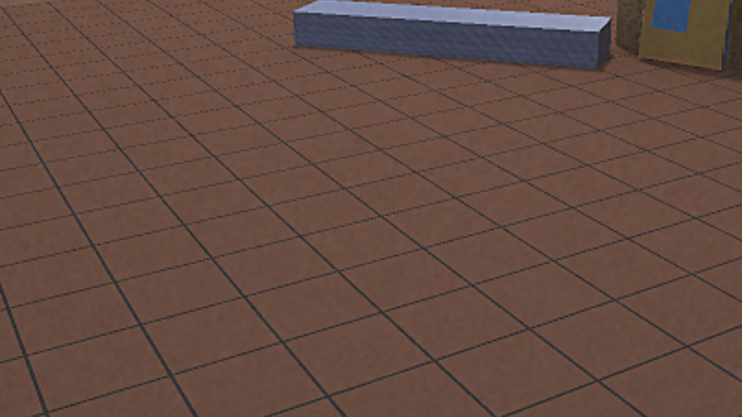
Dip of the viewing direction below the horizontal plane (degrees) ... 23
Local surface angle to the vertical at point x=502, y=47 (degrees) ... 0
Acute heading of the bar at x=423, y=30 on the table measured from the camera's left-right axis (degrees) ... 24
